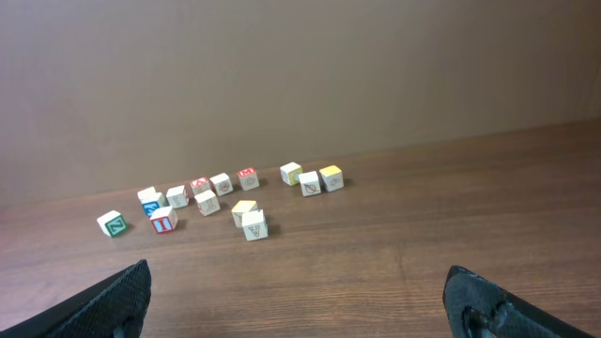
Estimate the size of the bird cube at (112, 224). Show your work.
Physical size ~ 4.0 cm
Opposite edges: (107, 213), (117, 234)
Size in pixels = sqrt((117 - 107)**2 + (234 - 213)**2) = 23 px
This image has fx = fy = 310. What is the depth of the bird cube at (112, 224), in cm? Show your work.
Depth = focal length * physical size / size in pixels = 310 * 4.0 / 23 = 53.9 cm
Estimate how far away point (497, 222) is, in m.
0.370
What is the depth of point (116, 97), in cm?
60.3
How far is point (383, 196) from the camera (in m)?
0.468
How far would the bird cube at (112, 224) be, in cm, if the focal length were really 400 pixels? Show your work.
Depth = focal length * physical size / size in pixels = 400 * 4.0 / 23 = 69.6 cm
